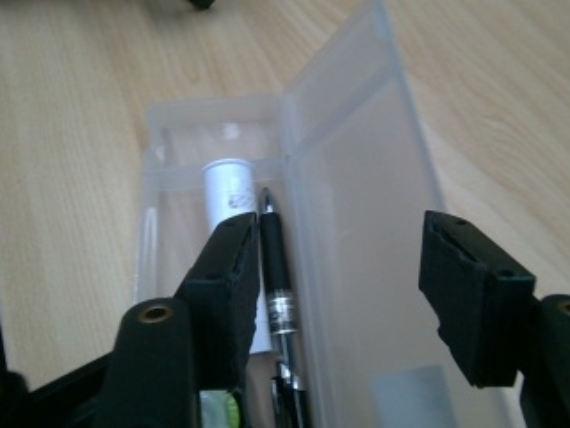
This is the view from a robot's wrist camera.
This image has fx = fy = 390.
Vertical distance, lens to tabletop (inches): 7.2
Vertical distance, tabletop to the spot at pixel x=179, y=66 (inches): 0.0
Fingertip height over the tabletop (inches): 3.1
